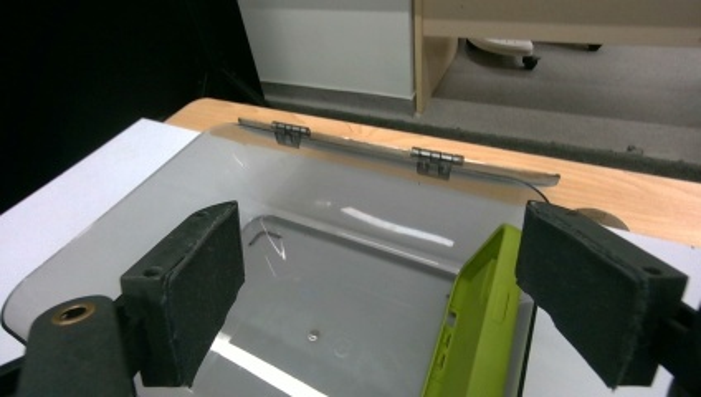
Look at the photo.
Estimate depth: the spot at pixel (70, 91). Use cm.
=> 117.0
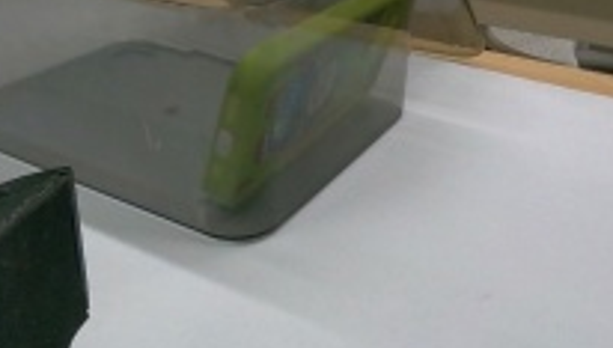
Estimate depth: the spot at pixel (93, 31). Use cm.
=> 24.9
